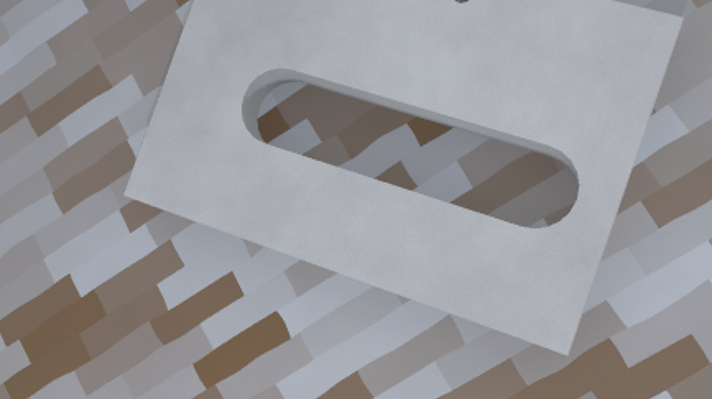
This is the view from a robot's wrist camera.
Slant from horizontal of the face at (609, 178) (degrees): 0°
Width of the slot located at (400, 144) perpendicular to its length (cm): 4 centimeters
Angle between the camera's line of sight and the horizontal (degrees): 75°
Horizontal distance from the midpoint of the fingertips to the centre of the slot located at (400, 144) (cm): 10 centimeters
